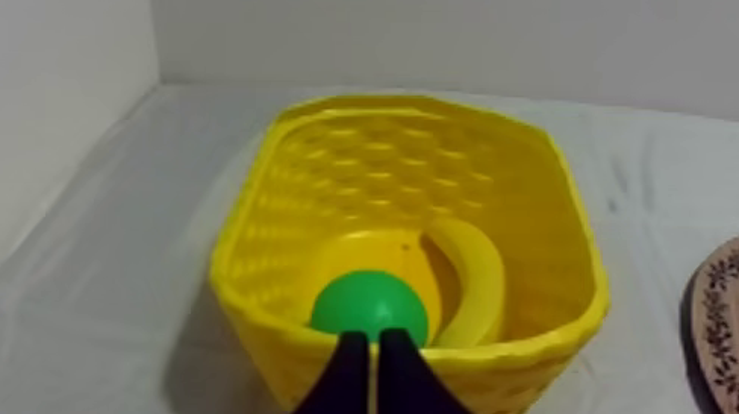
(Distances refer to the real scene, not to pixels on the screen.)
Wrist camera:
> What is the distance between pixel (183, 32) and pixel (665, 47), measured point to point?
approx. 596 millimetres
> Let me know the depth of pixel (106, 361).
approx. 354 millimetres
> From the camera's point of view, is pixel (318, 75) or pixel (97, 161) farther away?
pixel (318, 75)
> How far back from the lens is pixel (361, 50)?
approx. 686 millimetres
